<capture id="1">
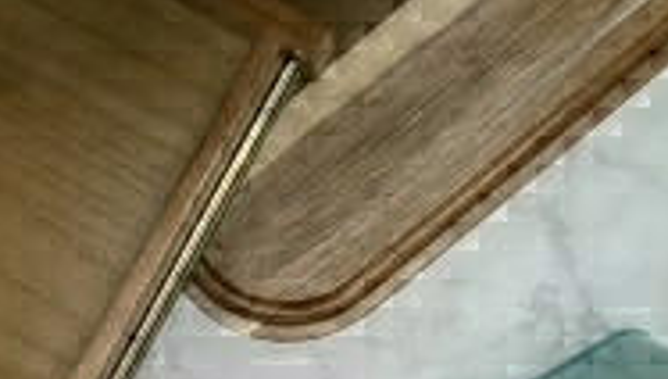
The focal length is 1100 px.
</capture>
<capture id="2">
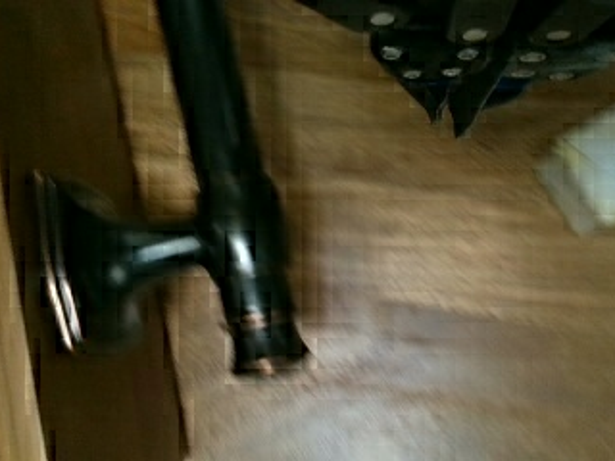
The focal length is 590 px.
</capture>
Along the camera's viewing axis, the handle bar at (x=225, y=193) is 177mm out.
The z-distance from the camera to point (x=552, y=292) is 230mm.
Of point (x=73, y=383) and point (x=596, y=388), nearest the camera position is point (x=73, y=383).
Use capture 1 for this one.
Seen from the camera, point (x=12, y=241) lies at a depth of 449mm.
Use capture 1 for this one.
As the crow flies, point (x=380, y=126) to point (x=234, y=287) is 91mm.
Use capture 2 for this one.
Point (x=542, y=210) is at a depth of 233mm.
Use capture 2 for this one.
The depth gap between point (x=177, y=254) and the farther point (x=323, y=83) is 70mm.
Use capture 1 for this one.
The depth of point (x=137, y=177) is 449mm.
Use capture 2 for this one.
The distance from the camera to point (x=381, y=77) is 244mm.
